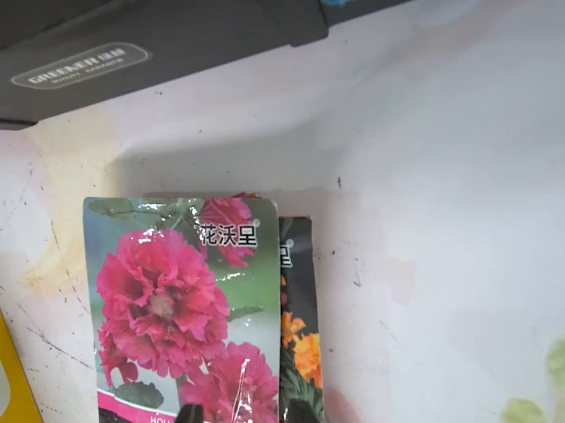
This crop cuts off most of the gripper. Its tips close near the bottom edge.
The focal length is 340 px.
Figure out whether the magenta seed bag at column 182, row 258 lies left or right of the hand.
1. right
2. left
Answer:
2
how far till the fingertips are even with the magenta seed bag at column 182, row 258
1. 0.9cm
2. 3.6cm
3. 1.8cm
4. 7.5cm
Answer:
4
